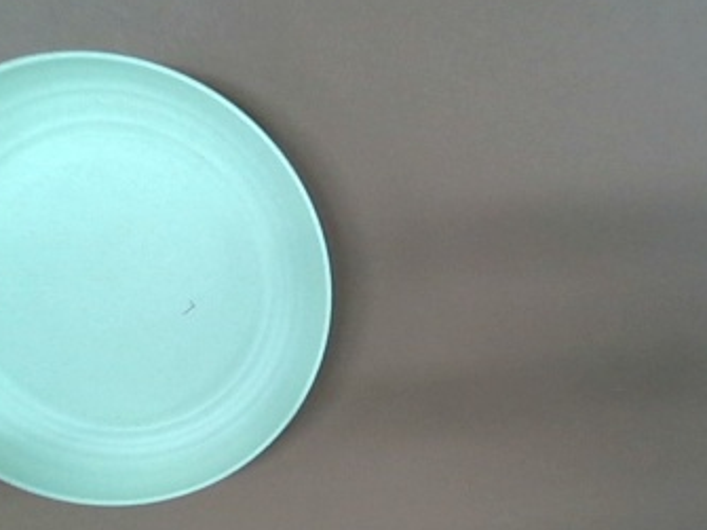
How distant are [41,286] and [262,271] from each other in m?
0.113

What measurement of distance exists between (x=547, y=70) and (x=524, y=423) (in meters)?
0.186

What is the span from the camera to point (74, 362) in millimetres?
424

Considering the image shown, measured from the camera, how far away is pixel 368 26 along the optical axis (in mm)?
406

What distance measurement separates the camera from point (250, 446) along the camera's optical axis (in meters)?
0.421

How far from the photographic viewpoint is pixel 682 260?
0.436 meters

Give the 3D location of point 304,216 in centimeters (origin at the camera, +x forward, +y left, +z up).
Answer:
(40.2, 2.4, 2.3)

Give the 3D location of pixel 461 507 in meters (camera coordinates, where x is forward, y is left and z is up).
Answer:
(0.456, -0.061, -0.139)

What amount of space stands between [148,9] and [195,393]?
19.2 cm

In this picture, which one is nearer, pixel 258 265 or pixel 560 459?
pixel 258 265

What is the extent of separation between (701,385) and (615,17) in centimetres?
20.1

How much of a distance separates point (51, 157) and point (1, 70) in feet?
0.152

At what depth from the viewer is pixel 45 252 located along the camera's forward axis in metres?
0.413

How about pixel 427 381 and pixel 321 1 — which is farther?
pixel 427 381

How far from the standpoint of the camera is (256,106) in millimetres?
410

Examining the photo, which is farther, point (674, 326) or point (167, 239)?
point (674, 326)

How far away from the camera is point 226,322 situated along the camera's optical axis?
42.4 cm

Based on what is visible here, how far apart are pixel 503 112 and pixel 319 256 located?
116 mm

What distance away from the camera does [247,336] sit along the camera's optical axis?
1.395ft

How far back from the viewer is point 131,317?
0.422 m

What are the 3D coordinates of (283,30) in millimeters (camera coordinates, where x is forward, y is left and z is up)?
(404, 34, 112)
